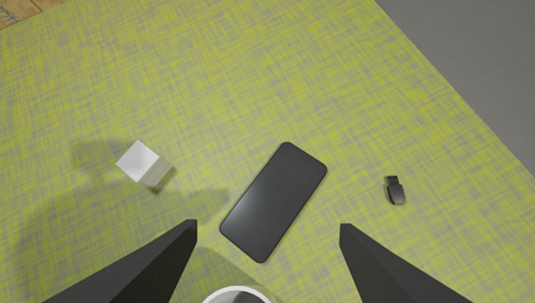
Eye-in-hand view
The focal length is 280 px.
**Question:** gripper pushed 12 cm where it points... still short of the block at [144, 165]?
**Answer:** yes

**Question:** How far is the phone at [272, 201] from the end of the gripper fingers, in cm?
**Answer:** Something like 19.2 cm.

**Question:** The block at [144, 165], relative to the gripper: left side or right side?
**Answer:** Left for the block at [144, 165].

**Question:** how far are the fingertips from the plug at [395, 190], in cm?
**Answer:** Estimated at 23.8 cm.

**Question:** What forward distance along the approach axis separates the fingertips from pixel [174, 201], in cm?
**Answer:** I'd say 20.6 cm.

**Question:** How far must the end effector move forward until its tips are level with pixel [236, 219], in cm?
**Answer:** I'd say 18.0 cm.

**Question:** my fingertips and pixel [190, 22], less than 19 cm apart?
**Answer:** no

